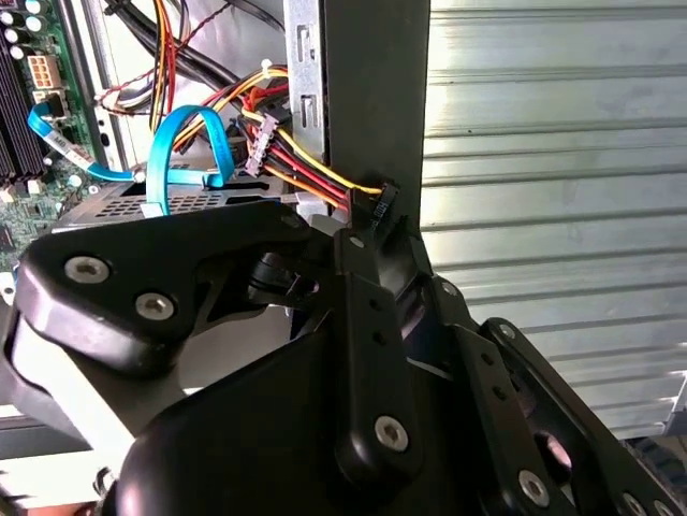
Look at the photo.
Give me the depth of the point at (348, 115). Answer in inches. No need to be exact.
6
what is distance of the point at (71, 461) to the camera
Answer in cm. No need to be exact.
43
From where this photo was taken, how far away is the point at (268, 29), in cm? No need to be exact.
28
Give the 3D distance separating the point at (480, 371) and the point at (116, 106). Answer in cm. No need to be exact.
29
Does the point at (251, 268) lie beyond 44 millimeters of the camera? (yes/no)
Yes
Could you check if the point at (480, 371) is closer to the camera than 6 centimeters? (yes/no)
No
